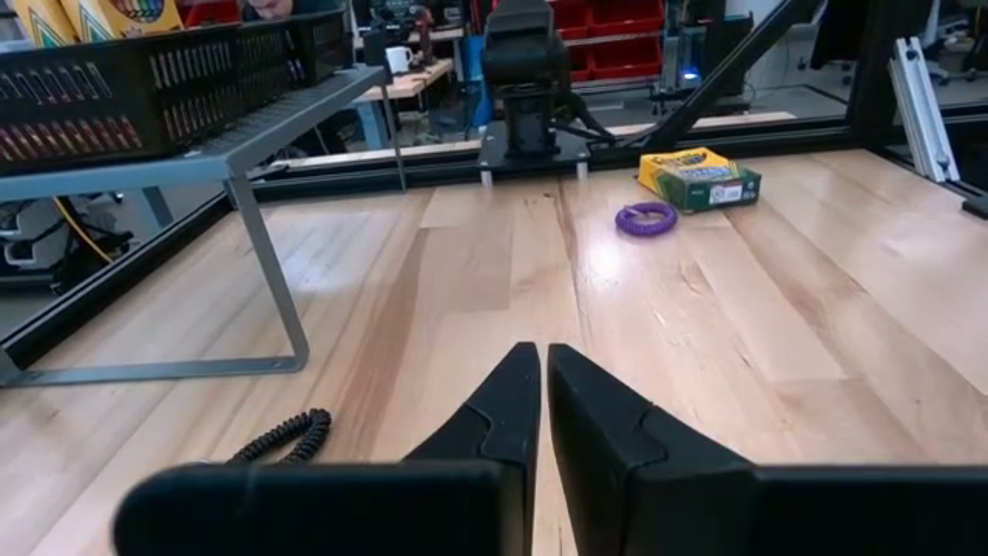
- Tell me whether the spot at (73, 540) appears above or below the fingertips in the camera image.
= Below
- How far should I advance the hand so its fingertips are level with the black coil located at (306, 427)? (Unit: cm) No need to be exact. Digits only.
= 12
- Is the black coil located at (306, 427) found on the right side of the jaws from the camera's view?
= No
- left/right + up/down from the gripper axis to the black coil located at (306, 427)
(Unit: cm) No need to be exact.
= left 11, down 10
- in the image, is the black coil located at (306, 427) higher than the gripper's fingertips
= No
